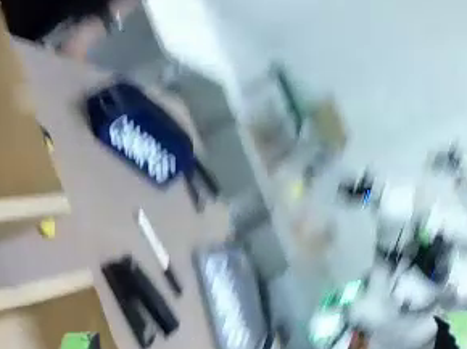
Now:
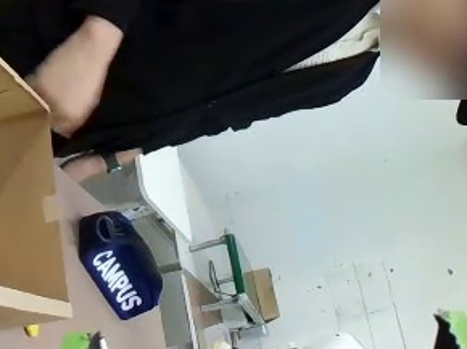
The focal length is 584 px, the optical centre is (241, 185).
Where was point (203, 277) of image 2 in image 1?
[261, 117]
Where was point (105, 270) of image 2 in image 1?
[126, 142]
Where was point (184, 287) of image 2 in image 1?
[239, 133]
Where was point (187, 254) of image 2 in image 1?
[236, 98]
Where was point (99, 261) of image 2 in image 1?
[115, 134]
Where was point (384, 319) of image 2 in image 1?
[454, 122]
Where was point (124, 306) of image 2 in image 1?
[159, 172]
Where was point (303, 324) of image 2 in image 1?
[374, 141]
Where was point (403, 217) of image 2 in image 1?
[453, 15]
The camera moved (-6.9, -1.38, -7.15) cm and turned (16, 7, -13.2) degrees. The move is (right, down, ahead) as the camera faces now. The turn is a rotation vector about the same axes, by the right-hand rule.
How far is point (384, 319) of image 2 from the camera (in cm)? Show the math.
Match in image 1: (454, 122)
Lens distortion: too large to triangulate
Estimated depth ≈ 328.8 cm
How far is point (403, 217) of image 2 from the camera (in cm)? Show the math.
Match in image 1: (453, 15)
Lens distortion: too large to triangulate
Estimated depth ≈ 357.9 cm
